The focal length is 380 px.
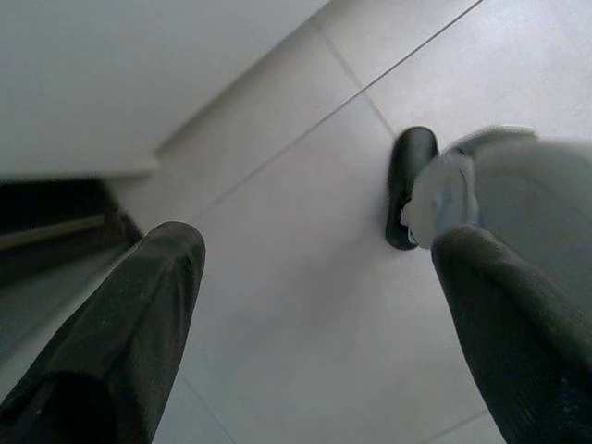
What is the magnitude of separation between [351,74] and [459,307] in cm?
52.0

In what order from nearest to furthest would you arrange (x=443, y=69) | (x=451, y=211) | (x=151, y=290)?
(x=151, y=290) < (x=451, y=211) < (x=443, y=69)

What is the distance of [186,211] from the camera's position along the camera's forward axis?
24.19 inches

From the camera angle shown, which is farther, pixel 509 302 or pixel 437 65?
pixel 437 65

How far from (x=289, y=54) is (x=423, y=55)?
19.2 cm

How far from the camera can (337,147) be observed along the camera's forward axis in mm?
571

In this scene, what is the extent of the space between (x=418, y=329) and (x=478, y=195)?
0.43m

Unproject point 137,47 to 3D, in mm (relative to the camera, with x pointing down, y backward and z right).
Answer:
(-160, -347, -150)

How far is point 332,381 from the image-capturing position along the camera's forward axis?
0.63 meters

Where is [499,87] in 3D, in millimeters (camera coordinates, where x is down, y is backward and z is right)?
(-190, -531, 285)

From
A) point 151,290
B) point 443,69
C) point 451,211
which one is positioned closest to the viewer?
point 151,290

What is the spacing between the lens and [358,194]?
57.7 cm

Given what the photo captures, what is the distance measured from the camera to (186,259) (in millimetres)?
84

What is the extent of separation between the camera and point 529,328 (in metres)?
0.06

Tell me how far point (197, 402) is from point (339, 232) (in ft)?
1.32

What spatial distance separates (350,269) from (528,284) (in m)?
0.53

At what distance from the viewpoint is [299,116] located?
57.1 cm

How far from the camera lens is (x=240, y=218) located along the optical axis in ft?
1.99

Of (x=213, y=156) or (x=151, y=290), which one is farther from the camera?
(x=213, y=156)

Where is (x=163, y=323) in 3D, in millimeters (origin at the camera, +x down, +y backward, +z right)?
(20, -73, -26)

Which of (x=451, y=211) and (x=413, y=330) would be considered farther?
(x=413, y=330)

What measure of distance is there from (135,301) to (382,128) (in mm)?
537

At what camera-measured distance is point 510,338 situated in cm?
7.0
